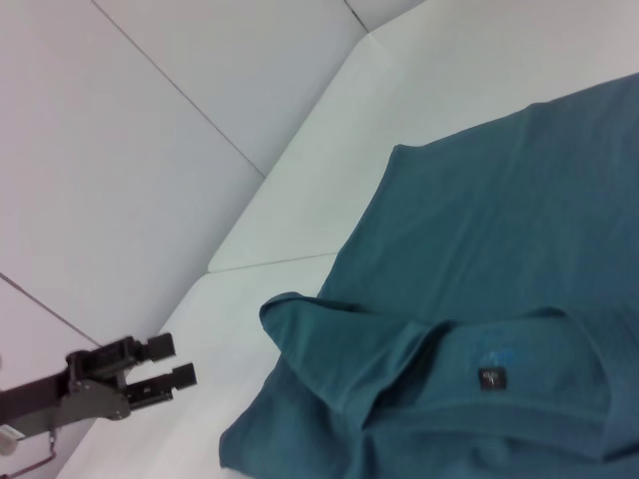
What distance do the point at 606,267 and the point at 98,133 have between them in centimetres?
72.0

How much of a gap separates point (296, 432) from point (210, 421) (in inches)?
5.91

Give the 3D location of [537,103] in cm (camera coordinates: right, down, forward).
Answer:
(20.6, -13.5, 59.1)

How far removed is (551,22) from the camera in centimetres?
69.0

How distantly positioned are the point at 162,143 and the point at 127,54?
13.7cm

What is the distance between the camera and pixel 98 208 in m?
0.87

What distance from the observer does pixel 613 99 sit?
51.2 centimetres

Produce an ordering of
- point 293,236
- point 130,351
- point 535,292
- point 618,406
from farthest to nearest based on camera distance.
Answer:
point 293,236, point 130,351, point 535,292, point 618,406

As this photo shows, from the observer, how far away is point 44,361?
2.684 ft

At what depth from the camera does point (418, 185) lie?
640 millimetres

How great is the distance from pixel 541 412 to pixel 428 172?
1.113 ft

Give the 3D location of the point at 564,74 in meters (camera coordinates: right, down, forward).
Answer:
(0.233, -0.164, 0.595)

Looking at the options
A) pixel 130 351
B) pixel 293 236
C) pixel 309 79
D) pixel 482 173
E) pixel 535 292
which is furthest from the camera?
pixel 309 79

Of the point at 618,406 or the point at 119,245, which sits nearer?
the point at 618,406

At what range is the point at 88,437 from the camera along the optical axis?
0.80m

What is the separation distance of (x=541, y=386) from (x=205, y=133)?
73.7cm

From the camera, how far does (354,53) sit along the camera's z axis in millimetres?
1149

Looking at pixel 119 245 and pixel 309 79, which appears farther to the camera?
pixel 309 79

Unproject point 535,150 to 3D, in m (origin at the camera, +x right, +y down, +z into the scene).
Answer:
(0.186, -0.082, 0.538)

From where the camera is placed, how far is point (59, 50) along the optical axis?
0.85 m

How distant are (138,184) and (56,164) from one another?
0.376 feet

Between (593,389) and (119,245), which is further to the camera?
(119,245)

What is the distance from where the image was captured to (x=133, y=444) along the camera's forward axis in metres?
0.69
